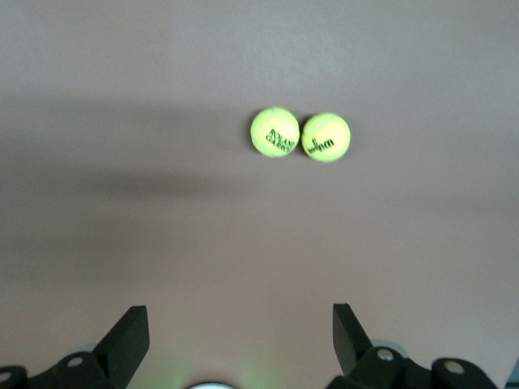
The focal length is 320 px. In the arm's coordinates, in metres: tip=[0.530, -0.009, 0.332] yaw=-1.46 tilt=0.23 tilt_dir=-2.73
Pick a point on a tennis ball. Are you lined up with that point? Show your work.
Tennis ball: at (274, 129)
Where the gripper would land: (236, 162)
Gap right in the picture ≈ 0.050 m
Gap up in the picture ≈ 0.058 m
Picture right, in the arm's axes = (cos(yaw), sin(yaw)) = (cos(-1.46), sin(-1.46)) = (0.111, -0.994)
Picture up, in the arm's axes = (-sin(yaw), cos(yaw)) = (0.994, 0.111)
Move = gap right × picture right + gap up × picture up = 0.050 × (0.111, -0.994) + 0.058 × (0.994, 0.111) = (0.063, -0.043) m
New position = tip + move = (0.530, -0.009) + (0.063, -0.043) = (0.593, -0.052) m
Distance to move = √(0.063² + (-0.043)²) = 0.076 m
Lined up (within 0.02 m)? 0.076 ≥ 0.02, so no
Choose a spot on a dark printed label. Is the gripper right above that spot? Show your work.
Dark printed label: at (285, 145)
Where the gripper would land: (236, 162)
Gap right in the picture ≈ 0.065 m
Gap up in the picture ≈ 0.036 m
Picture right, in the arm's axes = (cos(yaw), sin(yaw)) = (cos(-1.46), sin(-1.46)) = (0.111, -0.994)
Picture up, in the arm's axes = (-sin(yaw), cos(yaw)) = (0.994, 0.111)
Move = gap right × picture right + gap up × picture up = 0.065 × (0.111, -0.994) + 0.036 × (0.994, 0.111) = (0.043, -0.061) m
New position = tip + move = (0.530, -0.009) + (0.043, -0.061) = (0.573, -0.070) m
Distance to move = √(0.043² + (-0.061)²) = 0.075 m
Lined up (within 0.02 m)? 0.075 ≥ 0.02, so no
